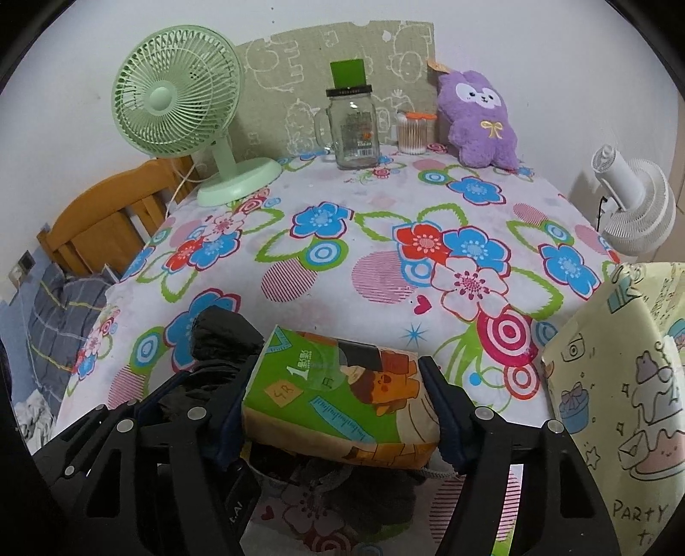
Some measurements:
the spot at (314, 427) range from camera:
7.5cm
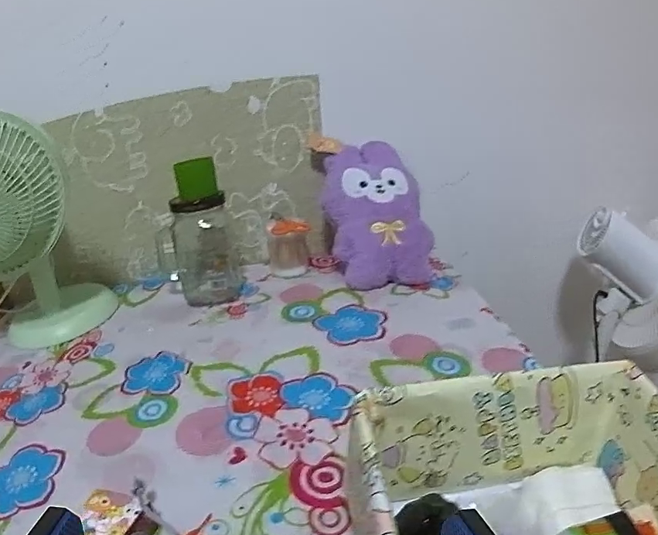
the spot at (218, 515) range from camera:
28.6cm
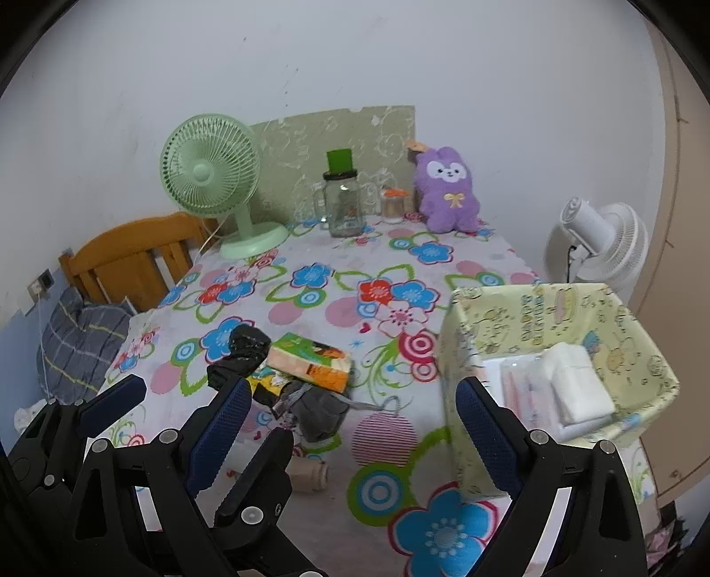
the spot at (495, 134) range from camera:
53.1cm
